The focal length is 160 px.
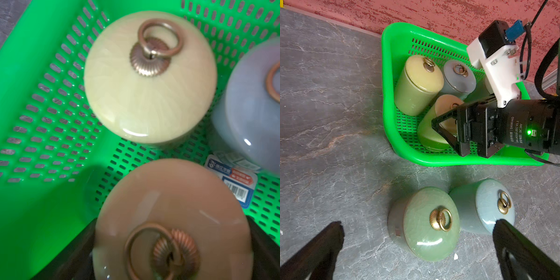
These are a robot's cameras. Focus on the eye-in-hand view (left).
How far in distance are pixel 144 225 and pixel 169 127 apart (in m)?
0.04

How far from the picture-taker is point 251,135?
74 millimetres

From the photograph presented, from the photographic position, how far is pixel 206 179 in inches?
2.73

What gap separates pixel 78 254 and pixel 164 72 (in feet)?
0.29

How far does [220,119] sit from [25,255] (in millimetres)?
158

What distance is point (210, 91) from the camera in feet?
0.28

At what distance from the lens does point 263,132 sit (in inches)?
2.79

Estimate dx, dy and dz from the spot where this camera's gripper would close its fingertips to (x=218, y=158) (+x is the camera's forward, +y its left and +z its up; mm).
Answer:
(58, -63, 31)

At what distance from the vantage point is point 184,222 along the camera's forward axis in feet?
0.20

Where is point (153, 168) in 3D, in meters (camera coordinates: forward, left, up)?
(0.078, -0.007, -0.013)

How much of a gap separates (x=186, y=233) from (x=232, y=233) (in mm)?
21

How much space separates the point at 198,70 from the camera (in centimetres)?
8.2

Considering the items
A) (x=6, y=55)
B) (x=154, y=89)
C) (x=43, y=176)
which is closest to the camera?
(x=154, y=89)

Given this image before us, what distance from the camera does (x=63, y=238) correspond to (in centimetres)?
15.1

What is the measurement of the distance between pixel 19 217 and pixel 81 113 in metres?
0.08

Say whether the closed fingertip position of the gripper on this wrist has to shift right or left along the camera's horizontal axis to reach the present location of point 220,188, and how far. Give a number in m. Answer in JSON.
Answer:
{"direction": "right", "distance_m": 0.018}

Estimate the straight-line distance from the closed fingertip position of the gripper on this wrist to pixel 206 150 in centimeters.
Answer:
9.3

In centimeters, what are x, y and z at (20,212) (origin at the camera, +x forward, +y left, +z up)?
(13.2, 8.4, -4.8)

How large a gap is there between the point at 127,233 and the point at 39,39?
0.11m

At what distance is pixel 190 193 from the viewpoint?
6.7 cm

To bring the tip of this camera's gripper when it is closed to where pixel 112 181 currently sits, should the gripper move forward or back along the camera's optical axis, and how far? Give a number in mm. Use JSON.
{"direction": "forward", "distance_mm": 83}

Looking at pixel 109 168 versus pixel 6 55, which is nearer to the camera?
pixel 6 55

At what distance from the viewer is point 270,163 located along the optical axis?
71 mm

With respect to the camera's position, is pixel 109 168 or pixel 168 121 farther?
pixel 109 168

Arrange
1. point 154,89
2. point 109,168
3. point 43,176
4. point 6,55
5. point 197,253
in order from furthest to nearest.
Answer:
point 109,168, point 43,176, point 6,55, point 154,89, point 197,253

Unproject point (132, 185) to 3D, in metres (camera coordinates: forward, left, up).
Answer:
(0.077, 0.003, -0.020)

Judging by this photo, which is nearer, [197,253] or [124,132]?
[197,253]
